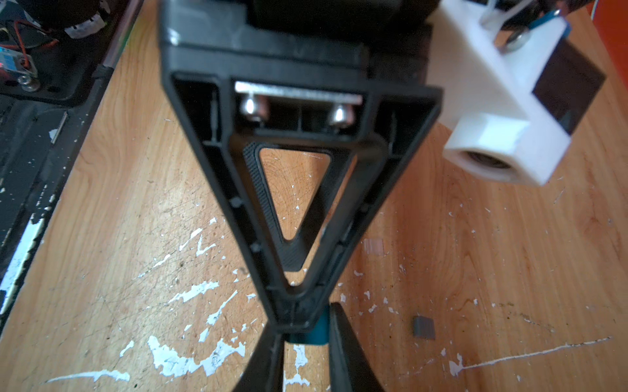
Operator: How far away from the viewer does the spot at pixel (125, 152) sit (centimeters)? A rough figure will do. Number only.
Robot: 21
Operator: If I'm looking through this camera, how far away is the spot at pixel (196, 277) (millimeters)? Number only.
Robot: 184
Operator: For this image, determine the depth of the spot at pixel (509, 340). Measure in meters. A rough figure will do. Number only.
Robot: 0.21
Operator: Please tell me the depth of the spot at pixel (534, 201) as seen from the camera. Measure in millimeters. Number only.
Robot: 261
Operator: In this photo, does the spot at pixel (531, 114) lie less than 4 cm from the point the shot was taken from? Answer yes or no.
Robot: no
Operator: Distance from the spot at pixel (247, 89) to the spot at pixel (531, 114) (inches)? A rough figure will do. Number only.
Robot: 4
